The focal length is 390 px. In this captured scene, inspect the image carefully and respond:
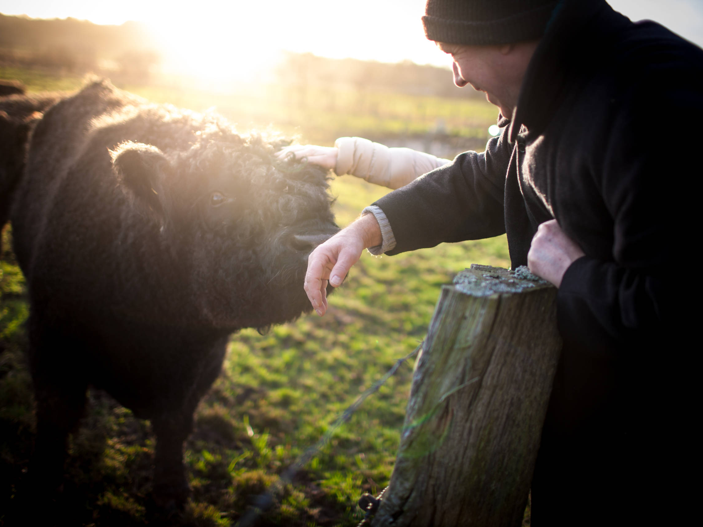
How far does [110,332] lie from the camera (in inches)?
112

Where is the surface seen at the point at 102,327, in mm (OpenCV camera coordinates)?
(-1827, 471, 2841)

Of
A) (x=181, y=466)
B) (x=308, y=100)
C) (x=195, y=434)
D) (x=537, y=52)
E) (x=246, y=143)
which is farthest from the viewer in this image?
(x=308, y=100)

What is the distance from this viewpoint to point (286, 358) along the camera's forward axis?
17.4 feet

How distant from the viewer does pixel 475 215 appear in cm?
212

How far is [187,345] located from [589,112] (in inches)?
112

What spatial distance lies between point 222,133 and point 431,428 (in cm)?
234

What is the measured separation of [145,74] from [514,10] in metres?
46.7

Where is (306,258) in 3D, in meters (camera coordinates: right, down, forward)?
(-0.26, -0.03, 2.25)

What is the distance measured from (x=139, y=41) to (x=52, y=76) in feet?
85.8

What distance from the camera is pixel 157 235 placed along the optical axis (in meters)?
2.70

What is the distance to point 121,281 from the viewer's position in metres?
2.76

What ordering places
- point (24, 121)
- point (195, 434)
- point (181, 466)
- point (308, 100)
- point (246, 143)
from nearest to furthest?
1. point (246, 143)
2. point (181, 466)
3. point (195, 434)
4. point (24, 121)
5. point (308, 100)

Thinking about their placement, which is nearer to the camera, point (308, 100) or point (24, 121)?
point (24, 121)

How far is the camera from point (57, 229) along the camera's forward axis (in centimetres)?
295

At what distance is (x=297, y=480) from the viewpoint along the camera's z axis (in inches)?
144

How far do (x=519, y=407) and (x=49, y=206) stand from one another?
3.63 meters

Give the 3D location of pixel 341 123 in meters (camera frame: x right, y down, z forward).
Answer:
(-0.69, -9.70, 27.08)

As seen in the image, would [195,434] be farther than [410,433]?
Yes

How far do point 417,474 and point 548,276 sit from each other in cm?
85

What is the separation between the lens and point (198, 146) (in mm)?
2602

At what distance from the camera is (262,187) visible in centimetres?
247

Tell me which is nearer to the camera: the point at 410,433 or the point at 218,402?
the point at 410,433
